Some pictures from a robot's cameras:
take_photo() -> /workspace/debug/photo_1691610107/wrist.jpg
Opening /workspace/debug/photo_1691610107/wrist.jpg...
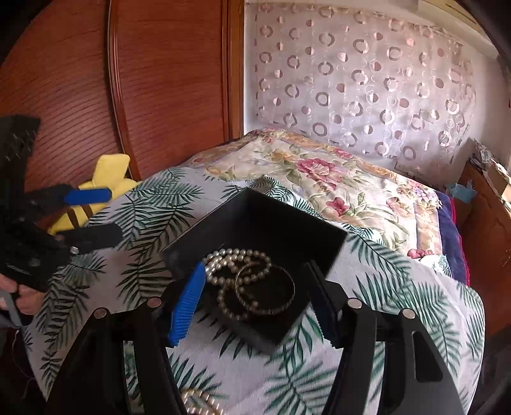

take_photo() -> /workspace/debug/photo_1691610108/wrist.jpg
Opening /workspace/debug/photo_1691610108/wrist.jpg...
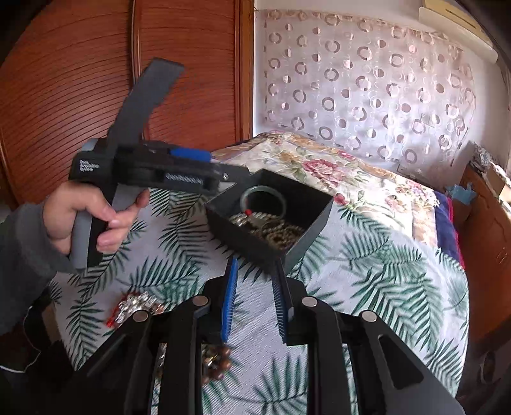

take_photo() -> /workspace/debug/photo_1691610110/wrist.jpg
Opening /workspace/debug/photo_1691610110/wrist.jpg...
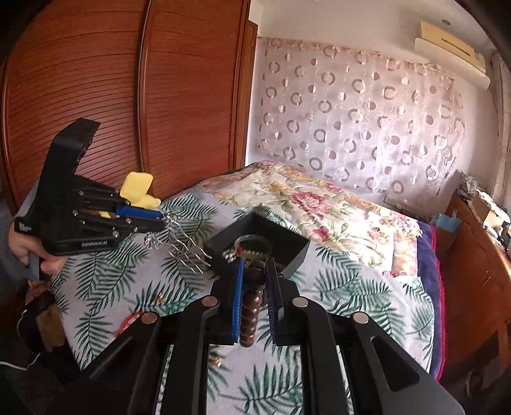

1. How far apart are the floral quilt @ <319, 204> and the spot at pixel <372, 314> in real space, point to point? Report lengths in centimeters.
95.1
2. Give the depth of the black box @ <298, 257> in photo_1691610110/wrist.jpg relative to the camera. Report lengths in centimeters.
30.0
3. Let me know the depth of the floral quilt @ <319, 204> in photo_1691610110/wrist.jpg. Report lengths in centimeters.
115.2
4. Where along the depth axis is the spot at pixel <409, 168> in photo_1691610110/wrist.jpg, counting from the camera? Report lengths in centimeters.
146.1
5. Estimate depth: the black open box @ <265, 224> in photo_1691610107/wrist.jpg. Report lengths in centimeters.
23.4
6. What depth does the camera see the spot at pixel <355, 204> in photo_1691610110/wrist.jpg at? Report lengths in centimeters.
119.3
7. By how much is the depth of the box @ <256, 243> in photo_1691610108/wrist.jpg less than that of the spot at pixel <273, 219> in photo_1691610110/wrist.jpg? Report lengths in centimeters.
66.1
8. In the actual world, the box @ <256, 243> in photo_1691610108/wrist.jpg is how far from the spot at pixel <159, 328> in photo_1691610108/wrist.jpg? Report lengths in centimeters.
15.5
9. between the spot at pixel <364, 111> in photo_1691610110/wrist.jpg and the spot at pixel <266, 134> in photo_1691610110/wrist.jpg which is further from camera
spot at pixel <266, 134> in photo_1691610110/wrist.jpg
